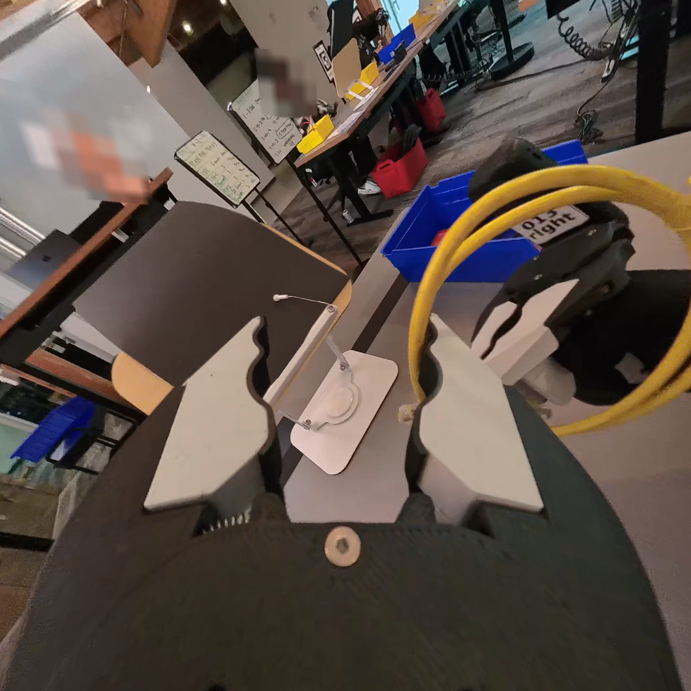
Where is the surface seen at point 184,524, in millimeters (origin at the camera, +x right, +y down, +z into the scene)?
(-31, 34, 56)

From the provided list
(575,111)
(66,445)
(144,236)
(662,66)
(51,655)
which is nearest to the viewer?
(51,655)

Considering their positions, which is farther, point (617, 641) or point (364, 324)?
point (364, 324)

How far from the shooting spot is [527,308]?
0.183 m

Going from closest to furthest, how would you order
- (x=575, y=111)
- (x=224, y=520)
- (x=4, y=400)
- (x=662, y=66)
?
(x=224, y=520), (x=662, y=66), (x=575, y=111), (x=4, y=400)

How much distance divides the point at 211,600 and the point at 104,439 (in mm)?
2029

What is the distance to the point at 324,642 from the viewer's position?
4.0 cm

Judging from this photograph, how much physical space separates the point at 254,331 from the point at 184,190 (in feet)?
15.817

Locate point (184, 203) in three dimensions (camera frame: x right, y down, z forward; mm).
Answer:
(-313, -278, 566)

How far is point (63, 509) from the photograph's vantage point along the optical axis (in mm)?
2935

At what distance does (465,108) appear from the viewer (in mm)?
2882

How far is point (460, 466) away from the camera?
2.60 inches

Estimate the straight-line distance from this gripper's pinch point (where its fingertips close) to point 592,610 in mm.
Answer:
127

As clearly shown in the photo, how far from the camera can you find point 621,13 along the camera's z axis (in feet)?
5.874

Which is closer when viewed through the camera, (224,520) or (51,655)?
(51,655)

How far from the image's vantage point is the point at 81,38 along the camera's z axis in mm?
3168

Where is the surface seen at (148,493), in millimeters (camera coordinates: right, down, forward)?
(-41, 31, 61)

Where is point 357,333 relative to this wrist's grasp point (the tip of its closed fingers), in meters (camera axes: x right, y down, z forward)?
(0.027, -0.011, 0.506)

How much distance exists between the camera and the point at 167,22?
15.332 ft

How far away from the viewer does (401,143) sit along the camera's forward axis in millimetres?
2561

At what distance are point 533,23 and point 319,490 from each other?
5.027m

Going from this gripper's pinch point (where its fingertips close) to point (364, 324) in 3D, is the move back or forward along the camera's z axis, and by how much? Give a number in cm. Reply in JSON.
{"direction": "forward", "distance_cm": 51.2}

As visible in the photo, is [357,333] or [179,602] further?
[357,333]

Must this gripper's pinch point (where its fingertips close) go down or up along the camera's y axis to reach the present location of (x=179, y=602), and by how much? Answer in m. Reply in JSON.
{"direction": "down", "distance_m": 0.054}

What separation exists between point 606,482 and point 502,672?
357mm

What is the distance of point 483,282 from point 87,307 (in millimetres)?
693

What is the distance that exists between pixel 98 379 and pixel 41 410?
3920 mm
